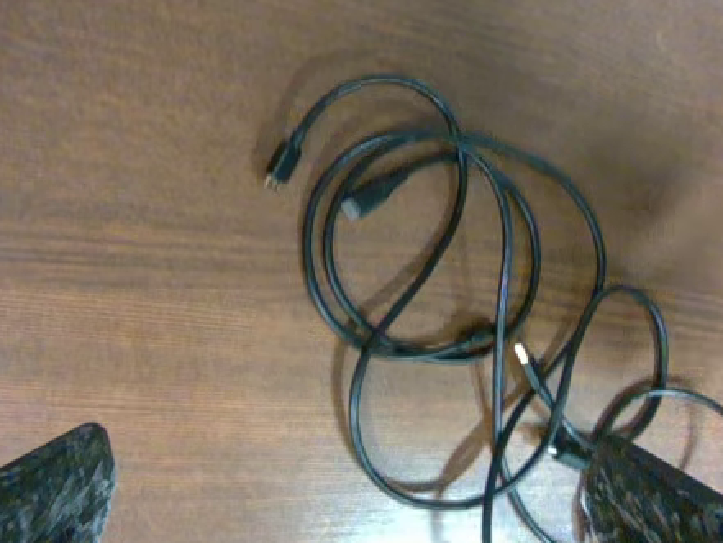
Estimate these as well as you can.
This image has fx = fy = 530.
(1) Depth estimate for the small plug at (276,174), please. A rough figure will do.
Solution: Roughly 30 cm
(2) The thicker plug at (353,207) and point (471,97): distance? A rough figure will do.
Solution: Roughly 11 cm
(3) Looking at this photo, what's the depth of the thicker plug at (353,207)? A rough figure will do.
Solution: Roughly 31 cm
